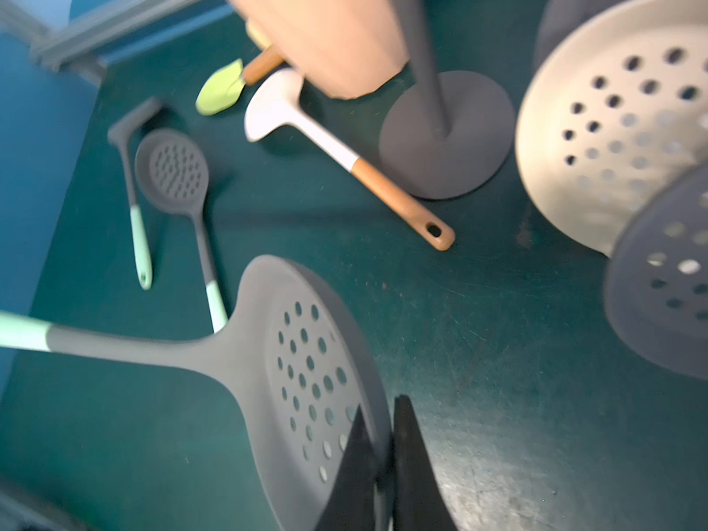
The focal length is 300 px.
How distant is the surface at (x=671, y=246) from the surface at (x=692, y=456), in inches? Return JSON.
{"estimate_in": 7.1}
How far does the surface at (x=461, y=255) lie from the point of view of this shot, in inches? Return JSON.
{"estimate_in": 10.8}
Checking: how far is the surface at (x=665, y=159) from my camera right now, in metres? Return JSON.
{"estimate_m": 0.127}
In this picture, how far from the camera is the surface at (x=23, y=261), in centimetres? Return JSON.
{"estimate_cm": 57.3}
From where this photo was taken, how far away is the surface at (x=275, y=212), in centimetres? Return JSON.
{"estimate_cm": 37.7}
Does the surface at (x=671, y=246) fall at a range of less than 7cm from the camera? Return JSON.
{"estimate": false}
